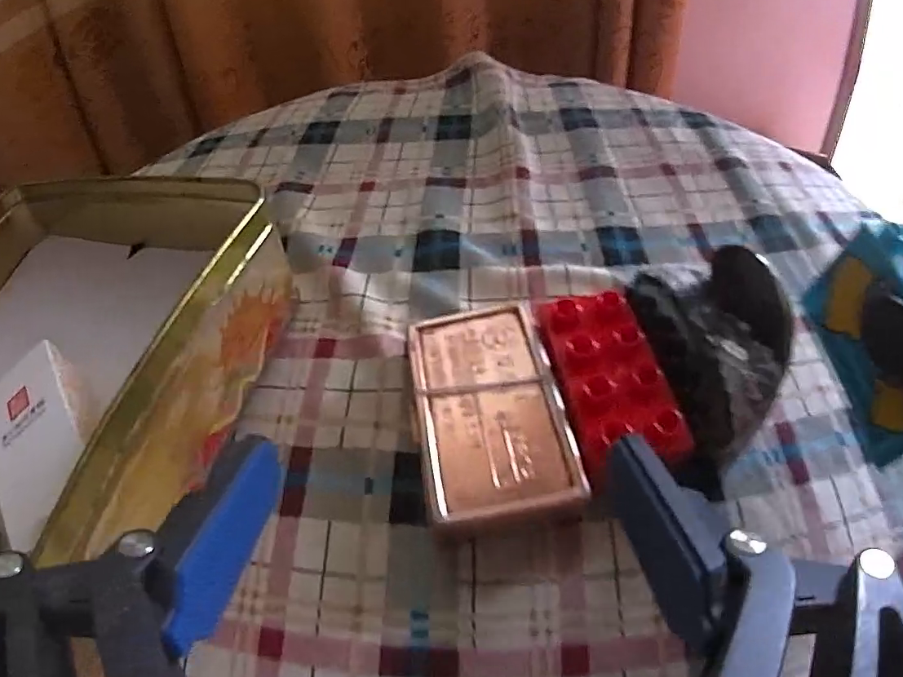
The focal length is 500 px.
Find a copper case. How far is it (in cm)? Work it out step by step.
Pixel: (498, 441)
Opposite edges: (417, 432), (562, 403)
Size in pixels = √((562 − 417)² + (432 − 403)²) = 148 px
True size ≈ 4.2 cm
Depth = focal length × true size / size in pixels = 500 × 4.2 / 148 = 14.2 cm
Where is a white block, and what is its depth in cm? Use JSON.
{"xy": [41, 412], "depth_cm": 12.1}
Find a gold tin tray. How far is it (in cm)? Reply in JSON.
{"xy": [186, 386], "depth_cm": 12.9}
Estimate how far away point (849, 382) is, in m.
0.11
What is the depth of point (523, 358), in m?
0.15
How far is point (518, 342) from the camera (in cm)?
15.7
